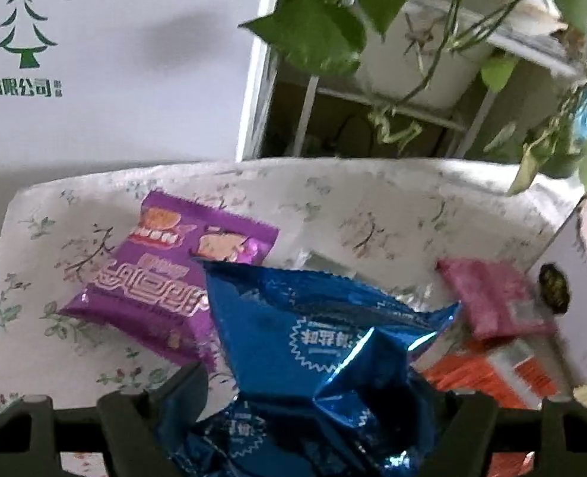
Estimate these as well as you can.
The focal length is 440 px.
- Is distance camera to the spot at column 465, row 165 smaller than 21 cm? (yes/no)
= no
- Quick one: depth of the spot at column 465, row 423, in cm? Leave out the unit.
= 8.1
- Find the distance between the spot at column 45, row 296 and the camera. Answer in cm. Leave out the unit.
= 23.9
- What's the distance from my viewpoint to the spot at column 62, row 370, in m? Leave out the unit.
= 0.208
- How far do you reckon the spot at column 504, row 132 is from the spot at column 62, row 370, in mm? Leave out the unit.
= 477
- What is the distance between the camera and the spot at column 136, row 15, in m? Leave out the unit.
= 0.266
